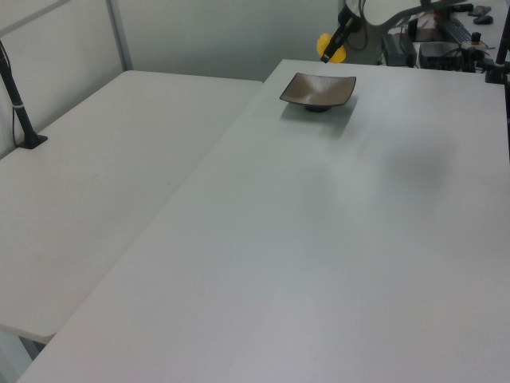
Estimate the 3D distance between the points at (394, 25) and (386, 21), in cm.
2.2
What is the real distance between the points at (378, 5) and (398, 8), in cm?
4.5
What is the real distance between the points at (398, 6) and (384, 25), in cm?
5.2
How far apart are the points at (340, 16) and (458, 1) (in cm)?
35.7
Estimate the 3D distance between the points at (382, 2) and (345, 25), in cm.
20.9
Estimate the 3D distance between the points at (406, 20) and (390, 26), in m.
0.055
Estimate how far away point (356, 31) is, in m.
1.285
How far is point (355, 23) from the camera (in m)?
1.260
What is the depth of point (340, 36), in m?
1.294
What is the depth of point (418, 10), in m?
1.036
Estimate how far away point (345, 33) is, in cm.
129.1
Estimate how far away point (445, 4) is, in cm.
99.9
